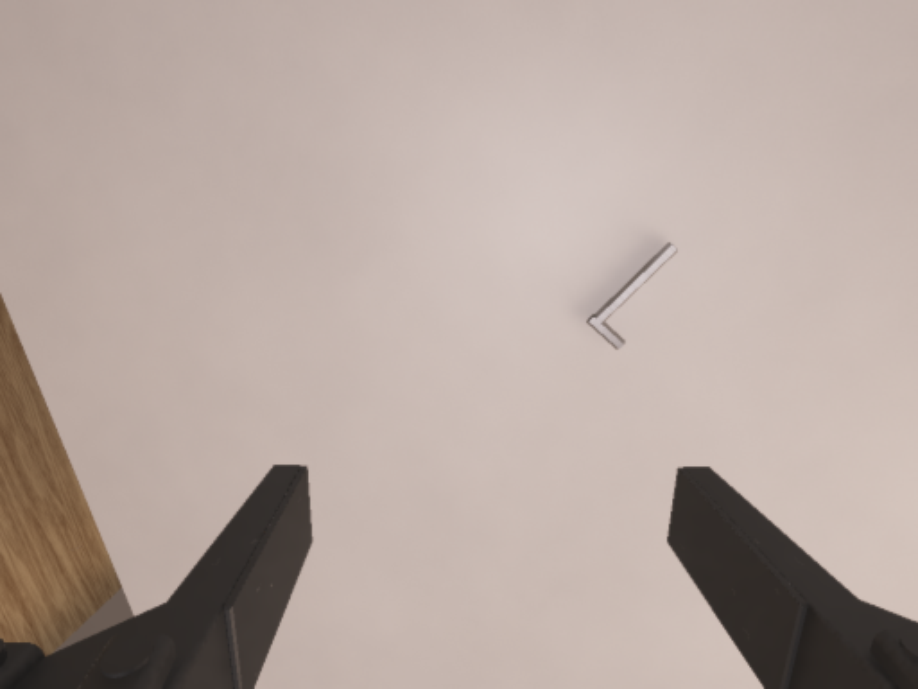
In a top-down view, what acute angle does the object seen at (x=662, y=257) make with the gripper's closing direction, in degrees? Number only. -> 51
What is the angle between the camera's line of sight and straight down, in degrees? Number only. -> 19
